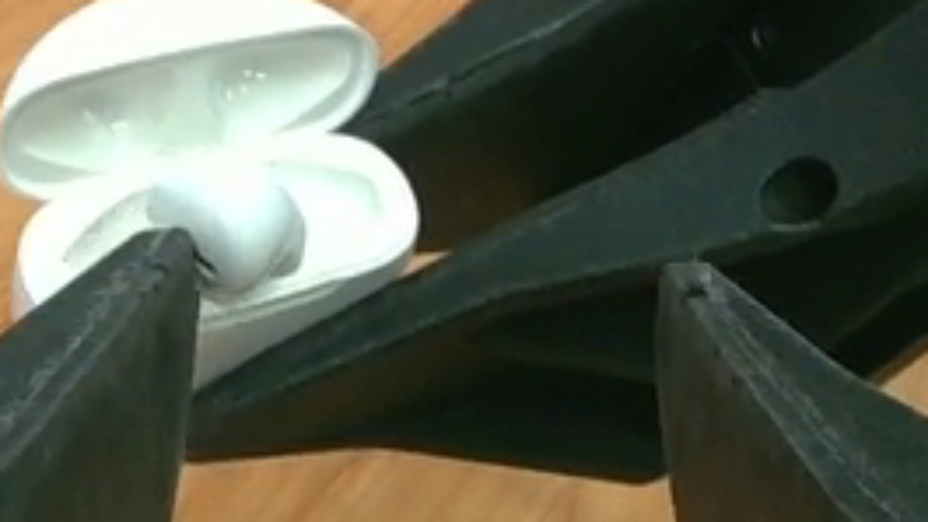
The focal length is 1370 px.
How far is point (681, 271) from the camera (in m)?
0.14
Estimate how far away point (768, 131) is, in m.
0.17
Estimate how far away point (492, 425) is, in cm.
19.3
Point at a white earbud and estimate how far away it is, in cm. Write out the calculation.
Position in the image: (236, 208)
Edge pixels: (185, 170), (281, 272)
Apparent size = sqrt((281 - 185)^2 + (272 - 170)^2) = 140 px
Real size: about 1.6 cm
Distance from the camera = focal length * real size / apparent size = 1370 * 1.6 / 140 = 15.7 cm
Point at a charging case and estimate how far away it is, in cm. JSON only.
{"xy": [187, 68], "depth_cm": 15.6}
